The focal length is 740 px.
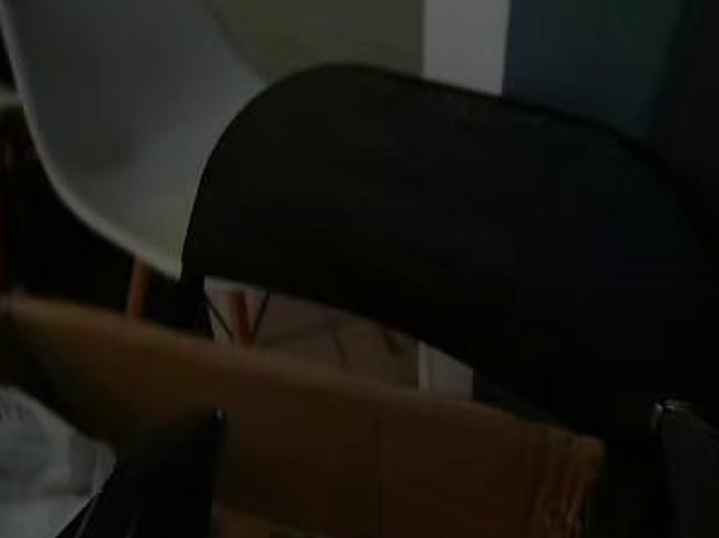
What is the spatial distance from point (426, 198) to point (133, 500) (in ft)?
1.432

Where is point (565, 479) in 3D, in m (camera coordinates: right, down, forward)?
(0.128, 0.130, 0.444)

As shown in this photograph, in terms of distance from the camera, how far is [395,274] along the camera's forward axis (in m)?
0.516

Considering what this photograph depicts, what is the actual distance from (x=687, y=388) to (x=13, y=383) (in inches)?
19.13

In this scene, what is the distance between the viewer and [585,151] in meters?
0.459

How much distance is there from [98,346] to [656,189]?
1.313ft

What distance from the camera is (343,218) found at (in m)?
0.537

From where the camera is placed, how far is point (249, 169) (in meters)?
0.579

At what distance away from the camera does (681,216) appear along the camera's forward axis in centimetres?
43.4

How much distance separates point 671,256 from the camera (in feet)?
1.408

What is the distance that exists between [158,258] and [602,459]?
0.632 metres

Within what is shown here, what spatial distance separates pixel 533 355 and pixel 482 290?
0.054 m

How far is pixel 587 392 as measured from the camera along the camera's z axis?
447 millimetres

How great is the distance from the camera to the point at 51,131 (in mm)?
1017

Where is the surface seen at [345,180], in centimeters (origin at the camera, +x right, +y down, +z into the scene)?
(-1.0, -6.3, 53.6)

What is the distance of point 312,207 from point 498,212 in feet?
0.472

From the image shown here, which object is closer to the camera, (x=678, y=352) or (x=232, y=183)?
(x=678, y=352)

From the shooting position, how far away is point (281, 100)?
57.4 cm

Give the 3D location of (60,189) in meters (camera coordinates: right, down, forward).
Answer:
(-0.397, -0.104, 1.003)
